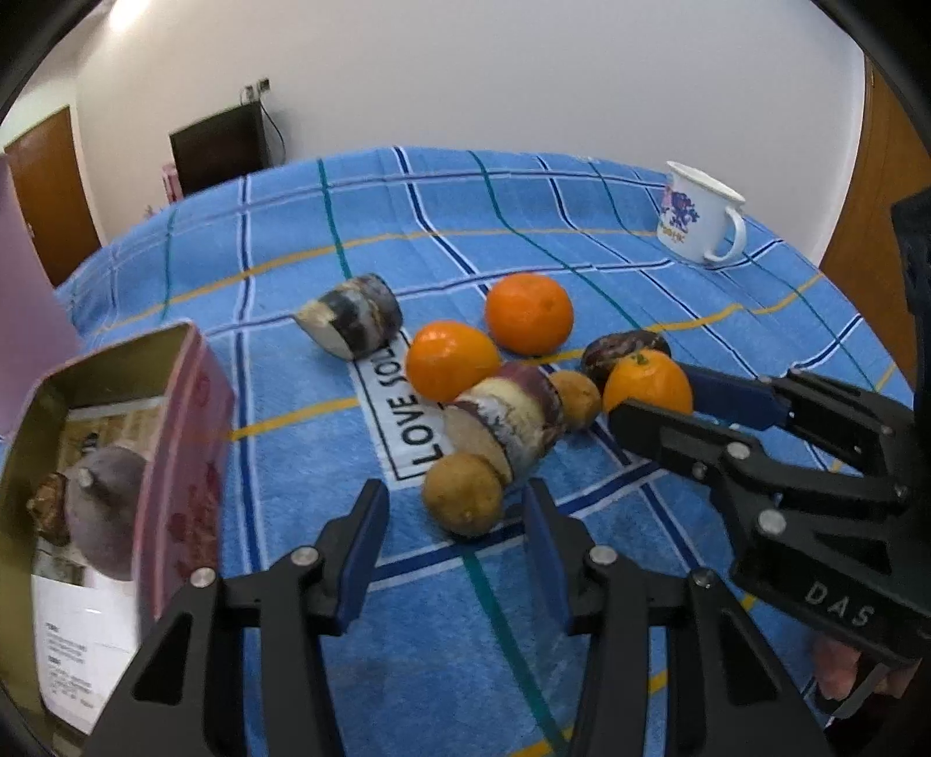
(1) open gripper how much for the small brown tuber at pixel x=464, y=495 (inches)?
Solution: 1.0 inches
(2) Work out how far the small brown tuber at pixel x=464, y=495 is from the camera's viewpoint. (in inches)
Solution: 4.3 inches
